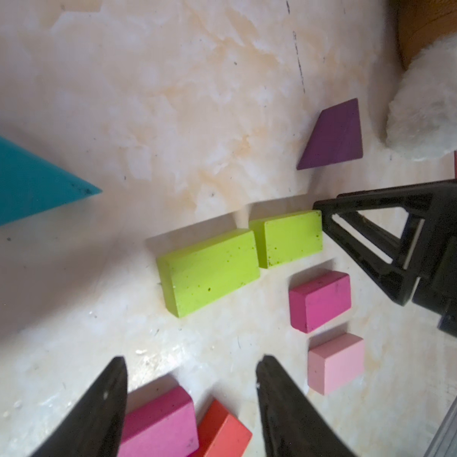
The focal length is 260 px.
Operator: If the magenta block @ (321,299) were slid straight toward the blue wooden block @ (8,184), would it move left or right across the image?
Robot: Left
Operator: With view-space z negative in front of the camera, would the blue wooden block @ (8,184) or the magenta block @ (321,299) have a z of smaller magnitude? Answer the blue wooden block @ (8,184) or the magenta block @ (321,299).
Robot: The blue wooden block
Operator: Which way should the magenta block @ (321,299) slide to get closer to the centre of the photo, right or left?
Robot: Left
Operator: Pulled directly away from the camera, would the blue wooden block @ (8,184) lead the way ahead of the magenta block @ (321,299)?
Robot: No
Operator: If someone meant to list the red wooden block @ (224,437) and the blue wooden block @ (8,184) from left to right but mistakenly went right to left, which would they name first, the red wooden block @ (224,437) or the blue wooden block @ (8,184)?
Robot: The red wooden block
